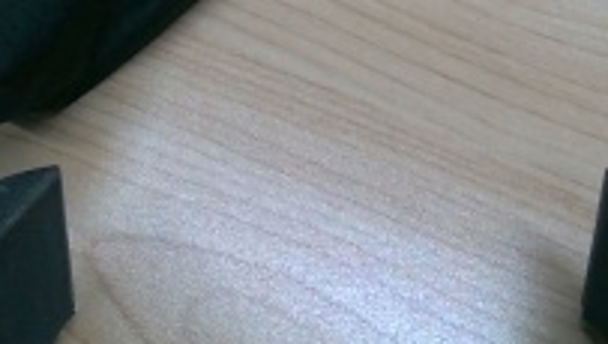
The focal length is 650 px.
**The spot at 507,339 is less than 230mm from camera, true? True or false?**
true

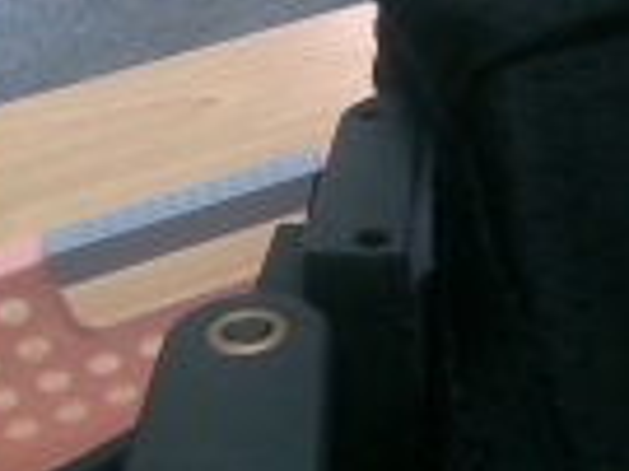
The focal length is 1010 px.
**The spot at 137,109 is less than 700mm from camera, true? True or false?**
true

